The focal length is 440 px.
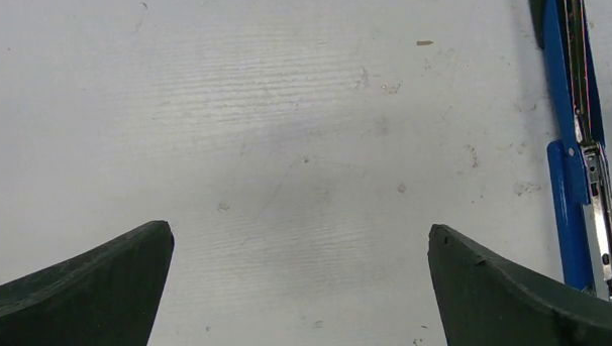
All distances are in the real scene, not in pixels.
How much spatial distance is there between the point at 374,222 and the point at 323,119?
0.292 ft

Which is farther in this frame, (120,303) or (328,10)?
(328,10)

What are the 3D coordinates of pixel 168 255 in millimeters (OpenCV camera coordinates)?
(-46, 28, 146)

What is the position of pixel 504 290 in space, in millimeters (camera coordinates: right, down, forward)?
(41, 24, 89)

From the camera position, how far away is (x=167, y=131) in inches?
12.72

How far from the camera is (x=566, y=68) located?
306 millimetres

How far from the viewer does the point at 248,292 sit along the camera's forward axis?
0.341 metres

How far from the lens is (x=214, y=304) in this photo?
34.1cm

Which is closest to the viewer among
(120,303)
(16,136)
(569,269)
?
(120,303)

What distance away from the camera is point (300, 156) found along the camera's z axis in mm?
331

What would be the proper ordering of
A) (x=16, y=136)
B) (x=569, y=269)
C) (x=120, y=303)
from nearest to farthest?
1. (x=120, y=303)
2. (x=16, y=136)
3. (x=569, y=269)

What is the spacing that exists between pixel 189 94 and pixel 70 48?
0.290ft

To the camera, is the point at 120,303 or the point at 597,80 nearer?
the point at 120,303

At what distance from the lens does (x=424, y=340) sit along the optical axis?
0.354 metres

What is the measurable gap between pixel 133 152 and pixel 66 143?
0.049m

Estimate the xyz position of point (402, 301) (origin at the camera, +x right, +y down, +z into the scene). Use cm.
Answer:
(7.8, 10.4, 34.9)

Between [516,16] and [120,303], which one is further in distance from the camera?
[516,16]

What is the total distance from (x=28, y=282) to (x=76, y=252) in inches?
10.58

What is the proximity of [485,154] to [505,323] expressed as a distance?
273mm

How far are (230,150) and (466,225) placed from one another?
0.193m

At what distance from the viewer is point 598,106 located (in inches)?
12.26

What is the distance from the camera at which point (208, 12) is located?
0.315 metres

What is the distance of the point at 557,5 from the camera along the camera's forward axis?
30.0cm
